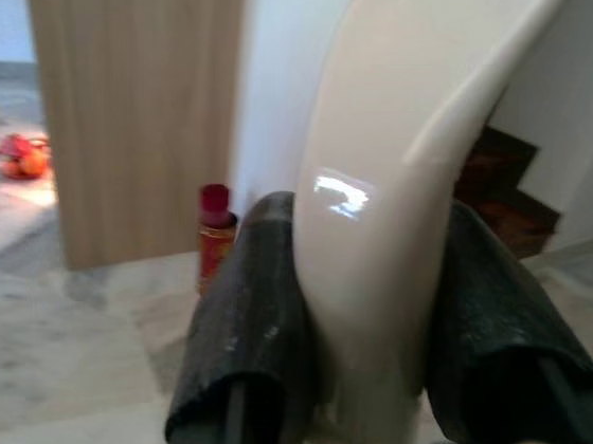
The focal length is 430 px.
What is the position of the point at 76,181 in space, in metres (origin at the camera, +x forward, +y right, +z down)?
(1.049, -0.542, -0.101)

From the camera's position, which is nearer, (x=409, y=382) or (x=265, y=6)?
(x=409, y=382)

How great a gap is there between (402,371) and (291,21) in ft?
2.848

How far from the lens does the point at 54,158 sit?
3.264ft

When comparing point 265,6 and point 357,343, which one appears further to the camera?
point 265,6

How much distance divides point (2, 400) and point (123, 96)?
27.13 inches

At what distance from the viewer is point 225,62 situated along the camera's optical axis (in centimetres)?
104.8

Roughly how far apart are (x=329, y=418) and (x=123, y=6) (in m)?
1.026

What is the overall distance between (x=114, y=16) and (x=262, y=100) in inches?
13.96

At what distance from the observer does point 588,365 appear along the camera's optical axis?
0.068 metres

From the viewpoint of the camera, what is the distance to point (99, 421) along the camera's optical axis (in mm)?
858

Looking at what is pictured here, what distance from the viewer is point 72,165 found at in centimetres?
102.2

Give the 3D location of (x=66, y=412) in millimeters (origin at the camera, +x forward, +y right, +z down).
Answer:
(863, -463, 383)

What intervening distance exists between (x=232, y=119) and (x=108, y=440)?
78.8 cm

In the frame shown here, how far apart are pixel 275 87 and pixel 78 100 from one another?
0.447m

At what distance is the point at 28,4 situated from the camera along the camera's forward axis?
832 mm

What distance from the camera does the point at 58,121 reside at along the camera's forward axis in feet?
3.134

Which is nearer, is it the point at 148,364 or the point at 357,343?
the point at 357,343

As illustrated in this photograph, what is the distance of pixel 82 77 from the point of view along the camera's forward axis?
3.046ft

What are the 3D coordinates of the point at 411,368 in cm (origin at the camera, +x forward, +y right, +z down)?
(6.4, 1.7, 2.2)

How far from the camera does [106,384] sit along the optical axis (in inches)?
36.12
